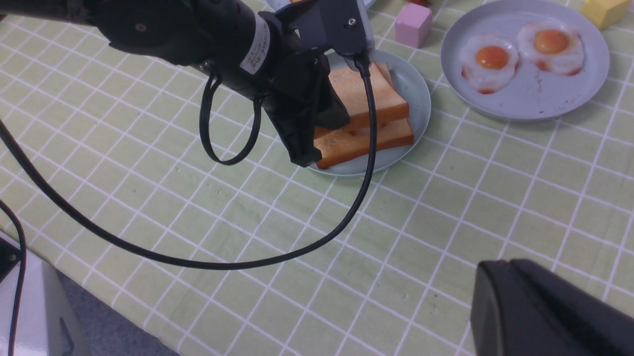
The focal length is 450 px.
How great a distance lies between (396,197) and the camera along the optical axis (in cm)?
49.8

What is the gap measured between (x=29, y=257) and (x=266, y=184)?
302 mm

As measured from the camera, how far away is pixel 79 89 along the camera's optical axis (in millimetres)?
677

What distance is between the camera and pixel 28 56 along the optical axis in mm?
737

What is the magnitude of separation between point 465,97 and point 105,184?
46.5cm

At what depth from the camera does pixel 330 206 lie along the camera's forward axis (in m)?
0.507

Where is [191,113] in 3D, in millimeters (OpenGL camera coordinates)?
(-184, 98, -612)

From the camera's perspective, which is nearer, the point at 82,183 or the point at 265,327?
the point at 265,327

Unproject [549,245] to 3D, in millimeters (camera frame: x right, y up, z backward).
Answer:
(218, -58, -443)

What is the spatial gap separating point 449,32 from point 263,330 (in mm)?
418

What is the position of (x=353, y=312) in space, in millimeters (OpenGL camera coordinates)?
(27, -126, -450)

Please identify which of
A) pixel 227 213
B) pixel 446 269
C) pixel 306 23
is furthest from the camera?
pixel 227 213

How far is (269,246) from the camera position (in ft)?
1.638

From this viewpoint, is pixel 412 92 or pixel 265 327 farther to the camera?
pixel 412 92

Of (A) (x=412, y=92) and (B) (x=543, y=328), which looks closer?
(B) (x=543, y=328)

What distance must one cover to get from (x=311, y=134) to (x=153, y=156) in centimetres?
28.7

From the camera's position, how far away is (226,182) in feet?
1.801

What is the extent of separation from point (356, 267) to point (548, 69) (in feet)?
1.061

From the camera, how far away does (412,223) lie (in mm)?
480

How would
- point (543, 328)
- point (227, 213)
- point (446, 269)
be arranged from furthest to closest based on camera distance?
1. point (227, 213)
2. point (446, 269)
3. point (543, 328)

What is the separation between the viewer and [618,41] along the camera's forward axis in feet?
1.757

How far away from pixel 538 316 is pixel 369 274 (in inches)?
15.11

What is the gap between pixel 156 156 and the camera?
0.589 meters
